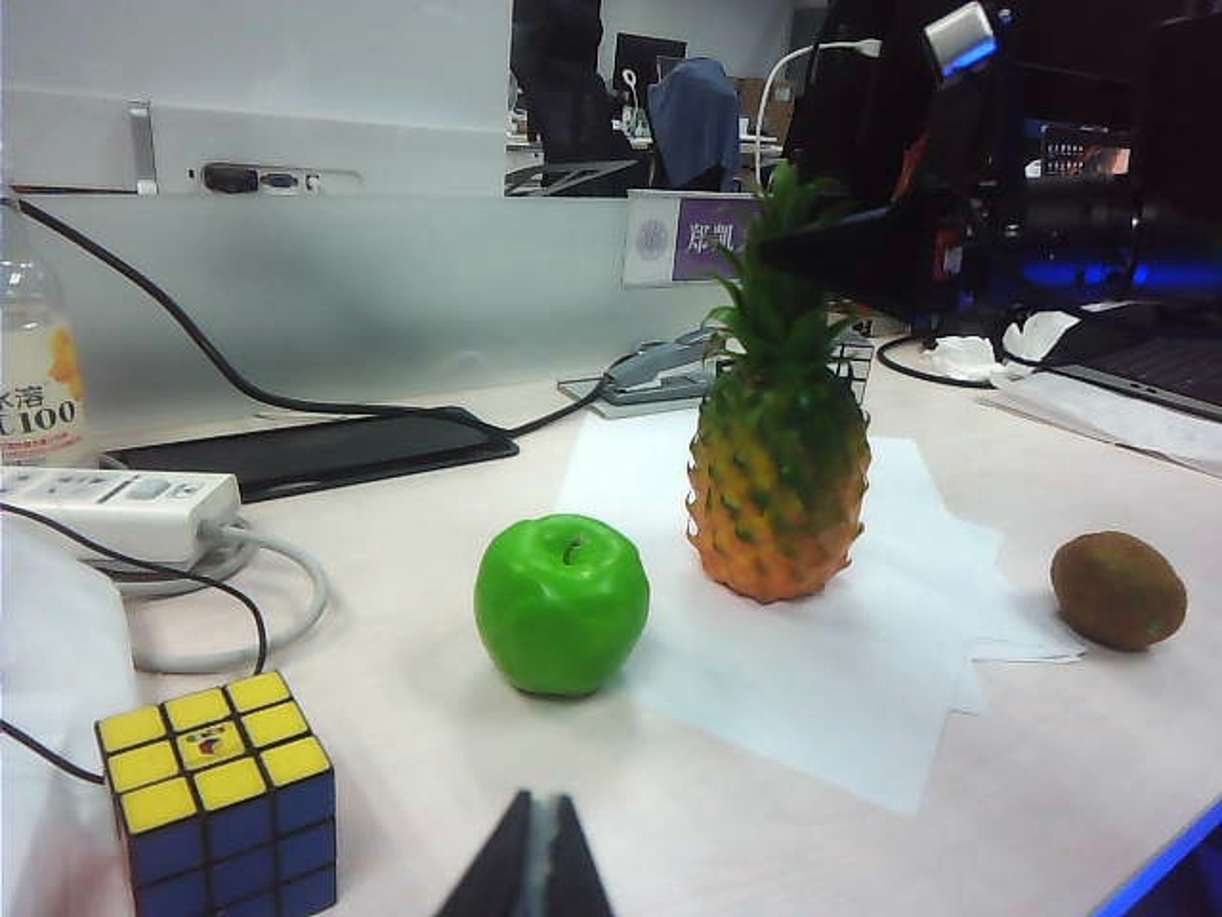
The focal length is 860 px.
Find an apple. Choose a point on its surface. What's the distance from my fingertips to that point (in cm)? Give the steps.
Where the fingertips would meet: at (542, 808), depth ≈ 9.5 cm
Apple: at (562, 600), depth ≈ 36.2 cm
Forward = object depth - fingertip depth = 36.2 - 9.5 = 26.7 cm
Right of the fingertips ≈ -1.8 cm
Down from the fingertips ≈ 2.1 cm
Distance = sqrt(forward^2 + right^2 + down^2) = sqrt(26.7^2 + (-1.8)^2 + 2.1^2) = 26.8 cm
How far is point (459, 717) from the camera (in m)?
0.378
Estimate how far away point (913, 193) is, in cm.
37.1
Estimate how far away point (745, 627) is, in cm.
46.0
